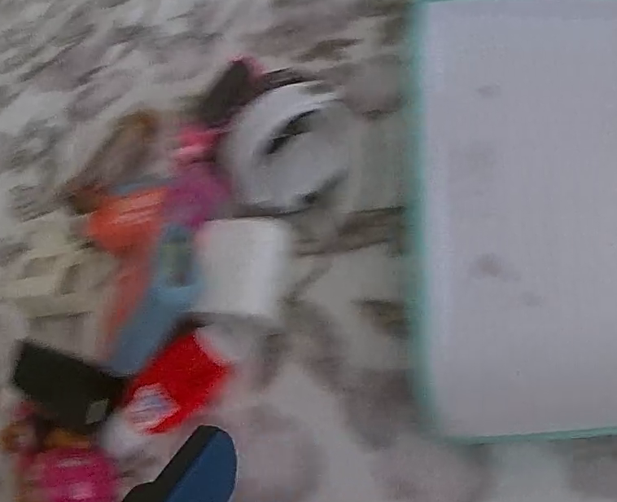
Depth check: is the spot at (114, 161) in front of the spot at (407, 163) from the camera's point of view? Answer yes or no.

no

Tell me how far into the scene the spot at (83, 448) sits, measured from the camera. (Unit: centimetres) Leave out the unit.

19.5

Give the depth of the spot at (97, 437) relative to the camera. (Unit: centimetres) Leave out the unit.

20.5

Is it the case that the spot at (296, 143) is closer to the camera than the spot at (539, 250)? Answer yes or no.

no

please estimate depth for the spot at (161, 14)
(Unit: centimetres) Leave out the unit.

36.6

